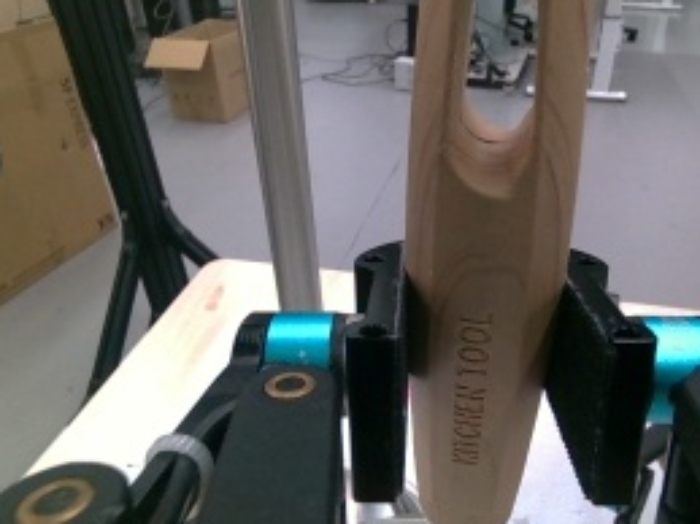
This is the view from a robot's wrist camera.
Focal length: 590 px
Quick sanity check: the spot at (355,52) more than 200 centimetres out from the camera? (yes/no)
yes
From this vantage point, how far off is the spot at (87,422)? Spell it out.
fifty-three centimetres
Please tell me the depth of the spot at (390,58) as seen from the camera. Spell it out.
three hundred forty-three centimetres
